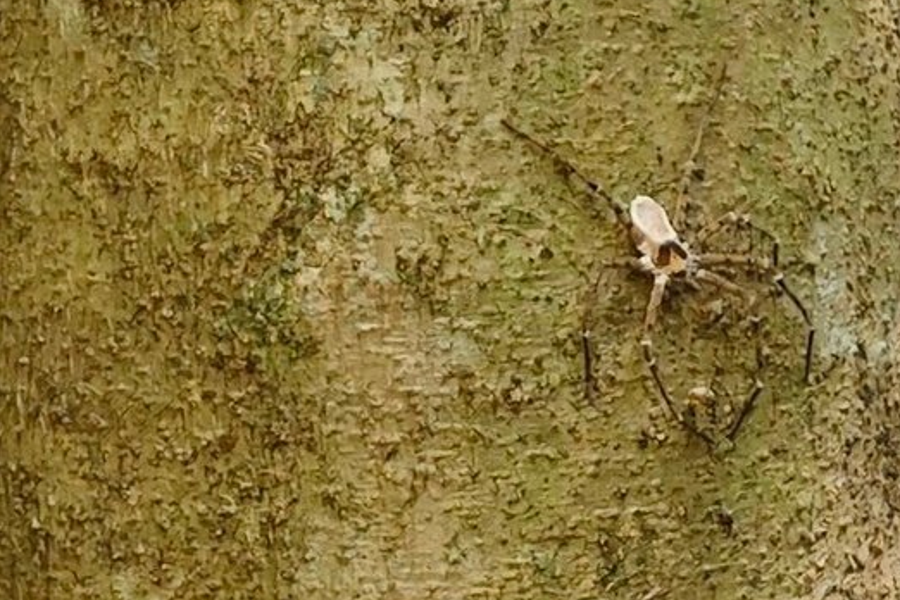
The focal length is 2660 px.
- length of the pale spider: 10 centimetres
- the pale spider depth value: 70 centimetres
